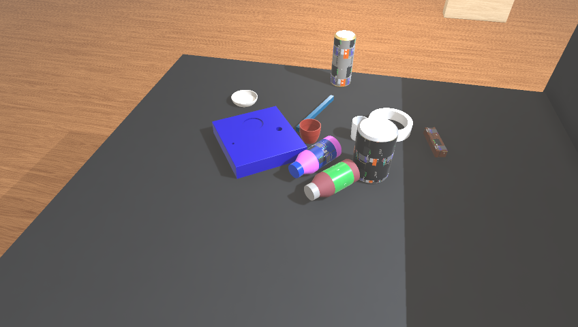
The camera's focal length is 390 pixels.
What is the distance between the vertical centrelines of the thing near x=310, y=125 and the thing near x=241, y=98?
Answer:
Around 0.215 m
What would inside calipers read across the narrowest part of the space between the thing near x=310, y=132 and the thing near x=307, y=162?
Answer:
Around 0.023 m
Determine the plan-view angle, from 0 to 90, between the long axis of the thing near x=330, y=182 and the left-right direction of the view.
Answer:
Around 36 deg
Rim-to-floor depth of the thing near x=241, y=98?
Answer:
Around 0.010 m
